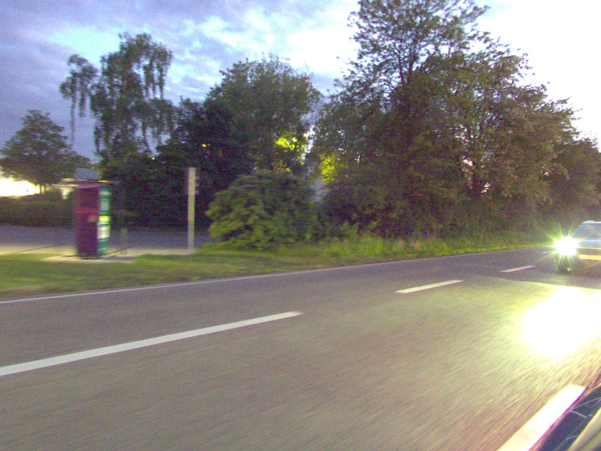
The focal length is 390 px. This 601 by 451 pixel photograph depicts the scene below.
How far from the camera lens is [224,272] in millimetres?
10315

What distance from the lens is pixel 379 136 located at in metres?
26.2

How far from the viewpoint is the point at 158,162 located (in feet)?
93.9

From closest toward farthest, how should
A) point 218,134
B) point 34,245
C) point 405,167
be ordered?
1. point 34,245
2. point 405,167
3. point 218,134

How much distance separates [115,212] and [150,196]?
2.74m

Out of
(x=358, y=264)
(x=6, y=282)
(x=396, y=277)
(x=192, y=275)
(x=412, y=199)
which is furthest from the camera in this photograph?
(x=412, y=199)

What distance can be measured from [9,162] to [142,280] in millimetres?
38500

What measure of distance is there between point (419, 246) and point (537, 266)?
24.2 feet

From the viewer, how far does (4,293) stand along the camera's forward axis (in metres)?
6.76

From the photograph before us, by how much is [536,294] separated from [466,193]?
80.3 feet

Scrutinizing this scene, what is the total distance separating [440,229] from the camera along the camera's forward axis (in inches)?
1053

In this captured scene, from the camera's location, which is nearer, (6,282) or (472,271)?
(6,282)

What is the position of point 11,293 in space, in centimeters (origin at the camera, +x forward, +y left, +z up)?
(684, 532, -120)

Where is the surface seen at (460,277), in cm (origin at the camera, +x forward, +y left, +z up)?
(1095, -423, -133)

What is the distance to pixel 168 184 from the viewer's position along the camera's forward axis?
28.2 m

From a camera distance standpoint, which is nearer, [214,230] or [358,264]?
[358,264]

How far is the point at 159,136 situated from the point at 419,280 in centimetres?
2690

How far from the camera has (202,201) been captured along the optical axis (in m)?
29.4

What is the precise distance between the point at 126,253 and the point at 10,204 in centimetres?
1901

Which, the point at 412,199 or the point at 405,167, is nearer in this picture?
the point at 405,167

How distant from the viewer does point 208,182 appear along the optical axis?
28012mm

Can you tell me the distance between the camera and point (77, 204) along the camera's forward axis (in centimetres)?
1122

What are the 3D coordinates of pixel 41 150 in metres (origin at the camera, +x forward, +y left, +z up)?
(39.64, 27.59, 7.73)
